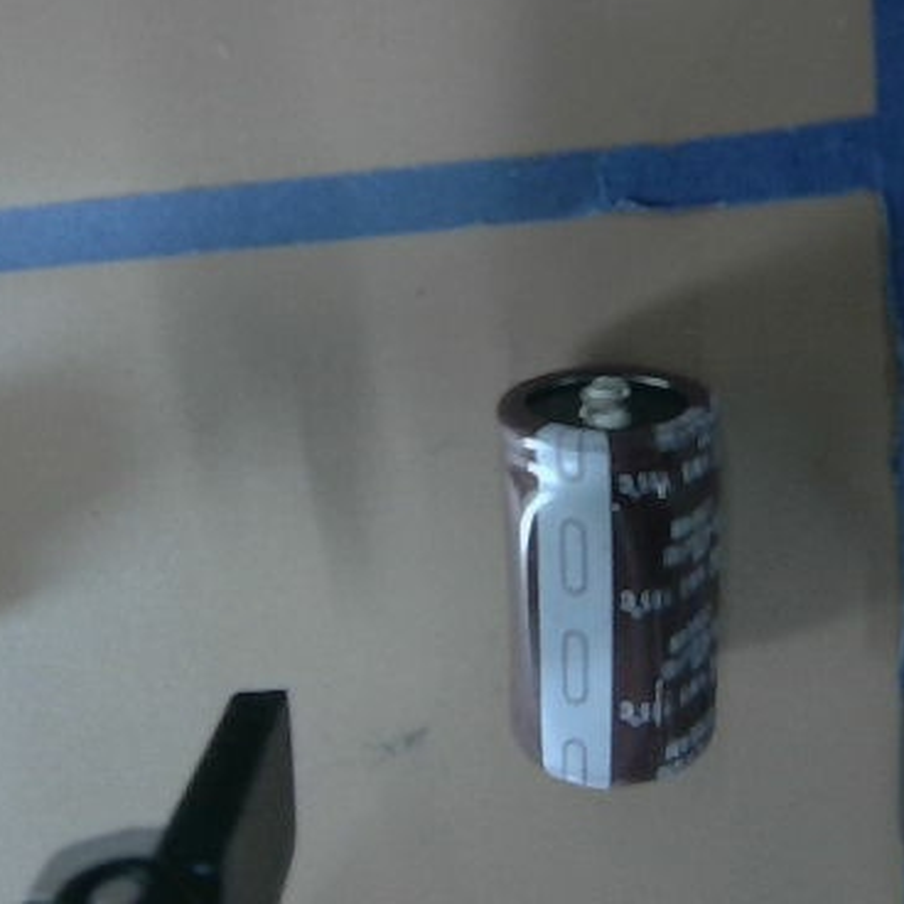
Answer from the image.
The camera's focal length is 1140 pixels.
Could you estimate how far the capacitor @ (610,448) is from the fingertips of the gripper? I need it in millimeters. It's 46 mm.
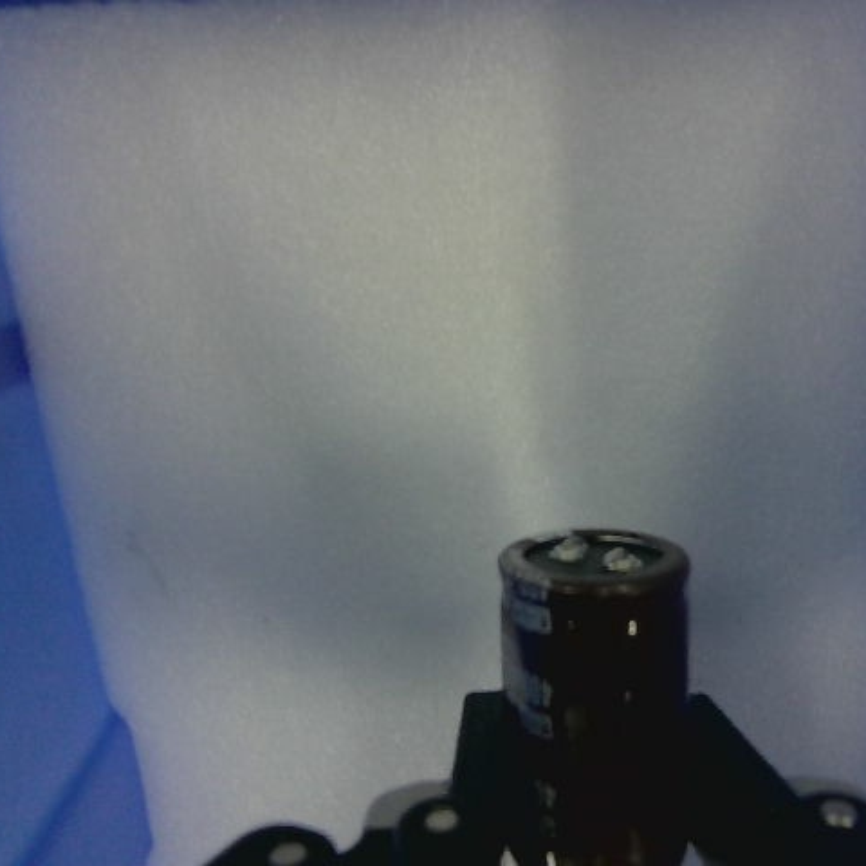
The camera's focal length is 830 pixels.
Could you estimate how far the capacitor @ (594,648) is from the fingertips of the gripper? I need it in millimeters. It's 46 mm.
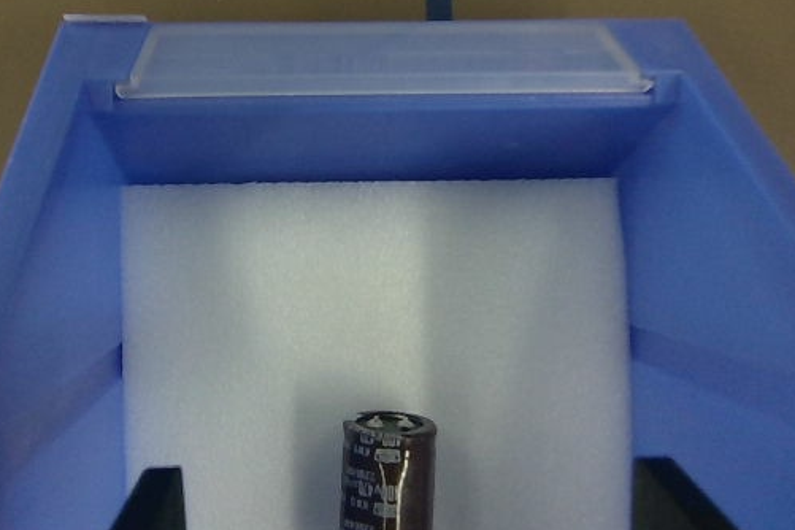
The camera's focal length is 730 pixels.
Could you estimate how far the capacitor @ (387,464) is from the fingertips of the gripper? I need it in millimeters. It's 68 mm.
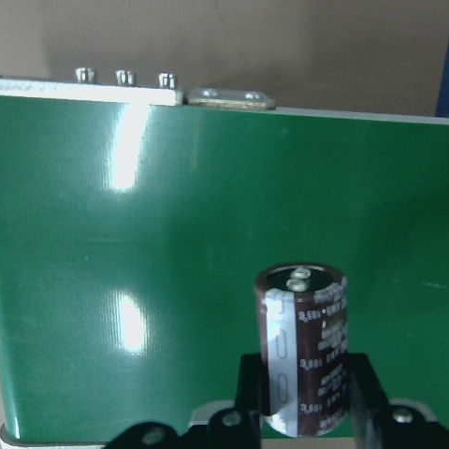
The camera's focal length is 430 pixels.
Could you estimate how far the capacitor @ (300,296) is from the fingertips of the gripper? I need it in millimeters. It's 49 mm.
